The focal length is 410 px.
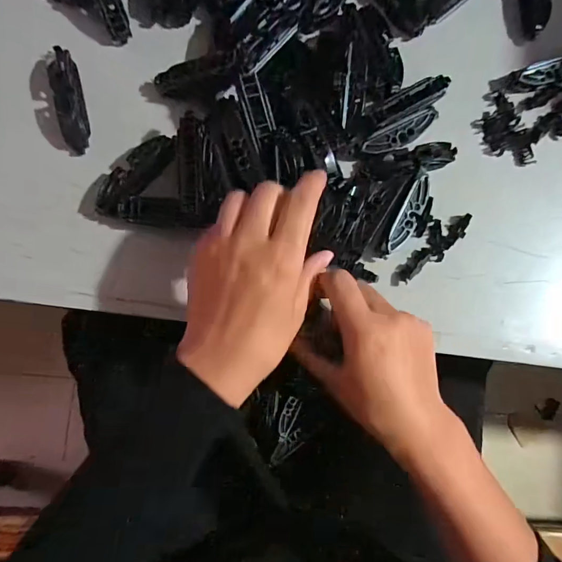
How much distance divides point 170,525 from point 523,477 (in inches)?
30.88

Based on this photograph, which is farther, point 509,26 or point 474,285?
point 509,26

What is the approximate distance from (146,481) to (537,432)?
82.8cm

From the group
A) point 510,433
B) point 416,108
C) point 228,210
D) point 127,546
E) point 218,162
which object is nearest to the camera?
point 228,210

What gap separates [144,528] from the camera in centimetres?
43.6

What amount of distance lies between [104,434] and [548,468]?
894mm

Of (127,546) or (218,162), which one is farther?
(127,546)

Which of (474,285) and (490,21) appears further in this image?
(490,21)

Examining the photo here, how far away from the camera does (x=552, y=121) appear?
0.359m

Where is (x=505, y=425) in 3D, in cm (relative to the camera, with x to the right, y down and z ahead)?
(50.6, 32.8, 87.2)

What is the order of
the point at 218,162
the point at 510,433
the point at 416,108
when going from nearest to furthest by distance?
the point at 218,162 < the point at 416,108 < the point at 510,433

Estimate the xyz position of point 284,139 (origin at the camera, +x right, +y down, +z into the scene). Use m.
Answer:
(0.004, -0.102, 0.313)

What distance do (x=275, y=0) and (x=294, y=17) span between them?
0.018 meters

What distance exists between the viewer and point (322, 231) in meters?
0.319

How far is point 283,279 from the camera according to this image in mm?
239

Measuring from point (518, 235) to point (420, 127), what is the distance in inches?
4.94

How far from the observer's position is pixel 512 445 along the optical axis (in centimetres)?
86.2

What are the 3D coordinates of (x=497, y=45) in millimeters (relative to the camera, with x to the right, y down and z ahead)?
(195, -208, 373)

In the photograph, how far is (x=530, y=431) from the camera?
0.856 metres

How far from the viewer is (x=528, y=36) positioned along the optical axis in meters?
0.377

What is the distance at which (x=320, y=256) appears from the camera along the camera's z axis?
0.289 m

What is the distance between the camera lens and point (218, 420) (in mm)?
498

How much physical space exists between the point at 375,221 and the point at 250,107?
12.5 centimetres
